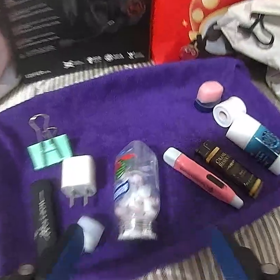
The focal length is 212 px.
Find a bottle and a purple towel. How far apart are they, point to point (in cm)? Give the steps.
Bottle: at (136, 189), depth: about 16.6 cm
Purple towel: at (117, 97), depth: about 24.9 cm
Gap across the image: about 10.9 cm
Depth gap = 24.9 - 16.6 = 8.3 cm
Straight-line distance = sqrt(gap across the image^2 + depth gap^2) = sqrt(10.9^2 + 8.3^2) = 13.7 cm
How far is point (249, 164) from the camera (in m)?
0.217
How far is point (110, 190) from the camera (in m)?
0.196
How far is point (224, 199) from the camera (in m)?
0.187
